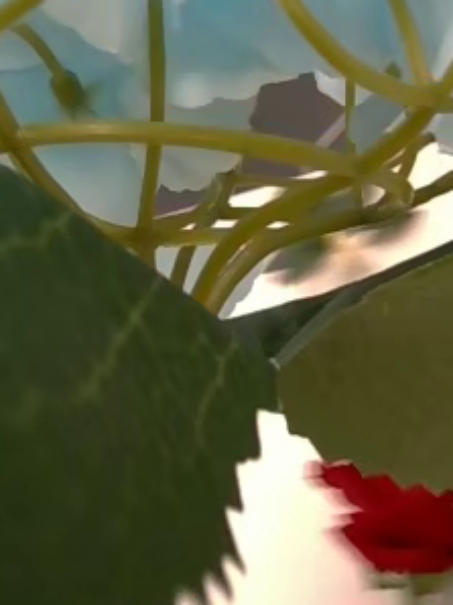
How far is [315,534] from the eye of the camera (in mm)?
450

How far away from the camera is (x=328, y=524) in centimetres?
44.7

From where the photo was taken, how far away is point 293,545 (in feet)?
1.507

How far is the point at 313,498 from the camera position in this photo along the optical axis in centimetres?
46.4

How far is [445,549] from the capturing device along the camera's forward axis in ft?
1.135
